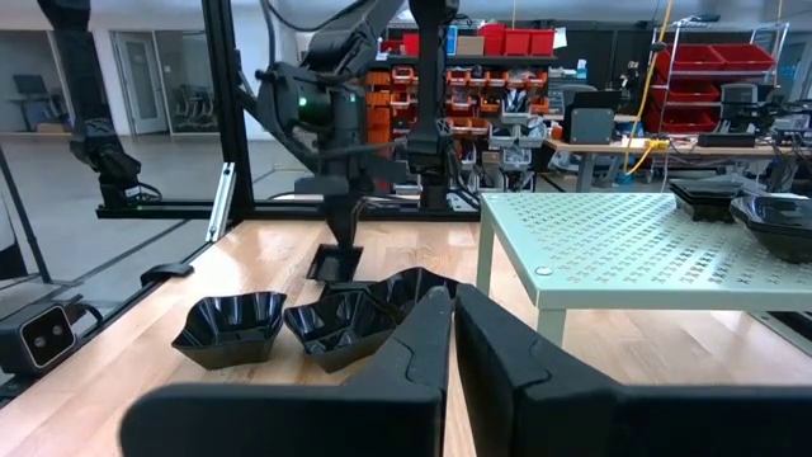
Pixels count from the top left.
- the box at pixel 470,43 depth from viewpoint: 7.5 ft
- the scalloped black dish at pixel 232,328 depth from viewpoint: 1.3 ft
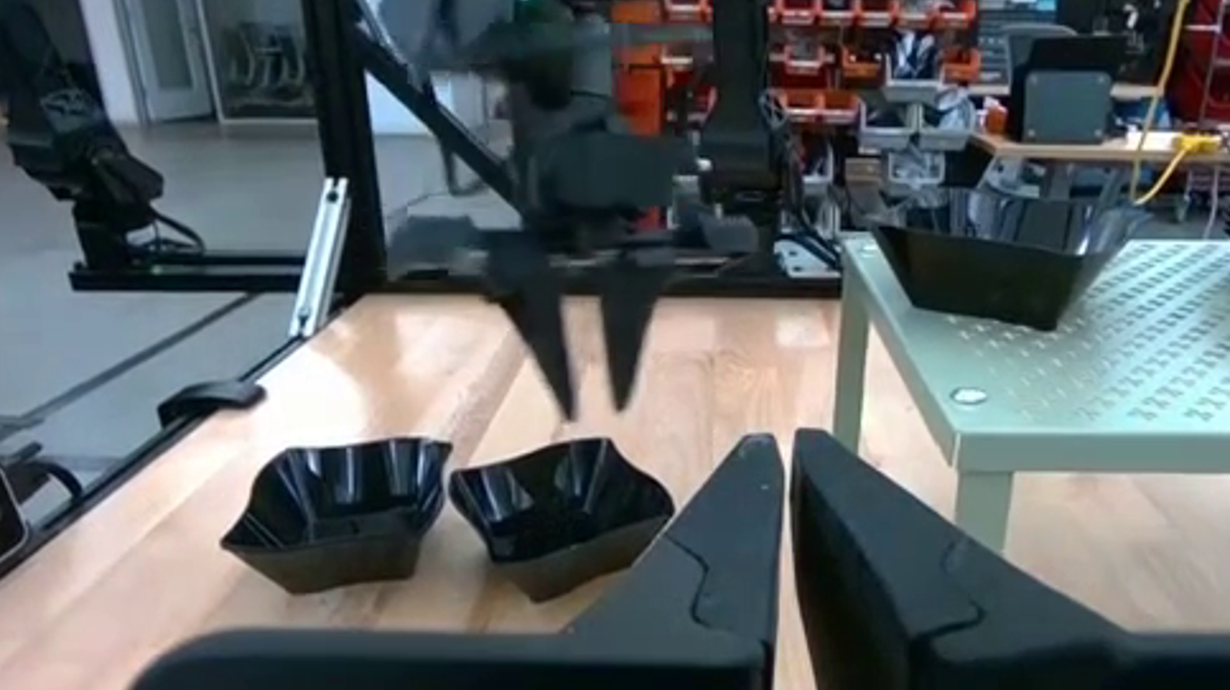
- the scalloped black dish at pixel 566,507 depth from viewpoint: 1.4 ft
